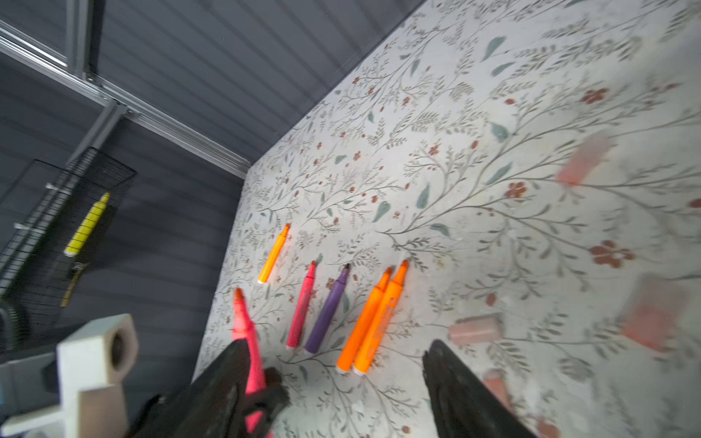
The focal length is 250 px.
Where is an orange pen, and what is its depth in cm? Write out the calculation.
Pixel: (371, 306)
Opposite edges: (340, 372), (389, 268)
Span in the image = √((389 − 340)² + (372 − 268)²) = 115 px
True span ≈ 12.1 cm
Distance from the camera = focal length × true span / span in the image = 250 × 12.1 / 115 = 26.3 cm
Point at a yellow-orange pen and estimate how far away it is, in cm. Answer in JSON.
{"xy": [283, 234], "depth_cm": 48.5}
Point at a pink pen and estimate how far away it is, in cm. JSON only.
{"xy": [305, 294], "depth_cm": 36.8}
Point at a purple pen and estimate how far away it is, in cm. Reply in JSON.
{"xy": [320, 329], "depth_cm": 32.1}
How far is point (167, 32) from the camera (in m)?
0.541
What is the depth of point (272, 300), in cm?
44.6
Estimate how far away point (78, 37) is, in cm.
53.5
